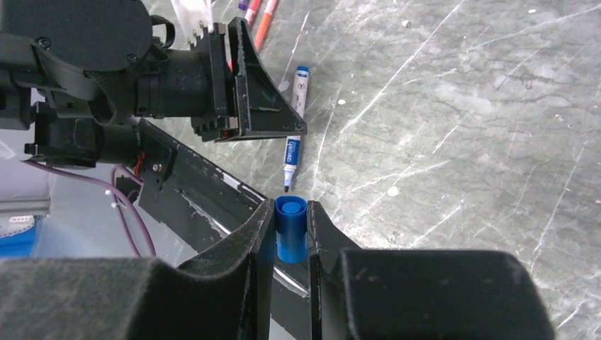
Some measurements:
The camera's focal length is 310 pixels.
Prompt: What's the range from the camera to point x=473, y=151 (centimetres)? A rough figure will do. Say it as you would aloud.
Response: Twenty-six centimetres.

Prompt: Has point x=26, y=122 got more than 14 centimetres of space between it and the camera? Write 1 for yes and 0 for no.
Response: 1

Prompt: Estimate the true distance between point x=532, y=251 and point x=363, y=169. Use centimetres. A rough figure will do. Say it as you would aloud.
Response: Fifteen centimetres.

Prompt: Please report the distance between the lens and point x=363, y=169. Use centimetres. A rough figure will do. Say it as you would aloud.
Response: Thirty-one centimetres.

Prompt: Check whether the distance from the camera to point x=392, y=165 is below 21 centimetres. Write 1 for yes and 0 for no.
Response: 0

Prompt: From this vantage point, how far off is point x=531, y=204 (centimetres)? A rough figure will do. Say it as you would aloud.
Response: Twenty-three centimetres.

